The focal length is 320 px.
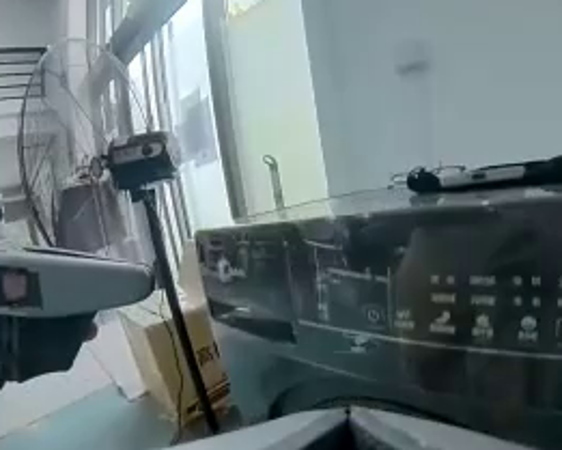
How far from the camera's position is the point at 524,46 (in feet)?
2.078

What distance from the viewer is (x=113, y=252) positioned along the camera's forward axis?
142.91 inches

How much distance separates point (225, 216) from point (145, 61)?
157.8 centimetres

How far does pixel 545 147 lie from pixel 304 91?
3.789ft

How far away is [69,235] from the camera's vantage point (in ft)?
9.827

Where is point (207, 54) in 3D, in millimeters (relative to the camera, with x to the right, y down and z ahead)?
(-480, -1056, 1950)

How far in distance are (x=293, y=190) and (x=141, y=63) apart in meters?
2.122

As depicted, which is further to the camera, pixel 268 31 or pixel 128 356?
pixel 128 356

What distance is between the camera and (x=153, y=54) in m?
2.506

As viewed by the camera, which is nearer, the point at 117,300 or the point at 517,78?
the point at 117,300

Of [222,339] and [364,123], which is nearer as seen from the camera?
[222,339]

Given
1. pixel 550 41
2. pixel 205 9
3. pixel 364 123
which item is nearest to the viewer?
pixel 550 41

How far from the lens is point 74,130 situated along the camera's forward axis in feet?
11.679

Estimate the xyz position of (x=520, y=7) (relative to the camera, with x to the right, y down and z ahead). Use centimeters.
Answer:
(58.4, -58.9, 61.7)

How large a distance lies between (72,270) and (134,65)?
3374 millimetres

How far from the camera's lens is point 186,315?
1.263m

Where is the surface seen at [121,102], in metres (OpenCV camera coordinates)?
(-1.562, -1.185, 3.029)

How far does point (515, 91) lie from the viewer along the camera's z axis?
675 mm

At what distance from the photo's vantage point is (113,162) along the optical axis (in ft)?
3.023

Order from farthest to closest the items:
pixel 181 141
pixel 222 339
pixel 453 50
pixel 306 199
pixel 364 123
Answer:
1. pixel 181 141
2. pixel 306 199
3. pixel 364 123
4. pixel 453 50
5. pixel 222 339

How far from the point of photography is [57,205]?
3.409m

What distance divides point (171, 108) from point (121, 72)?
3.336 feet

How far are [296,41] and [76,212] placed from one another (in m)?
2.637
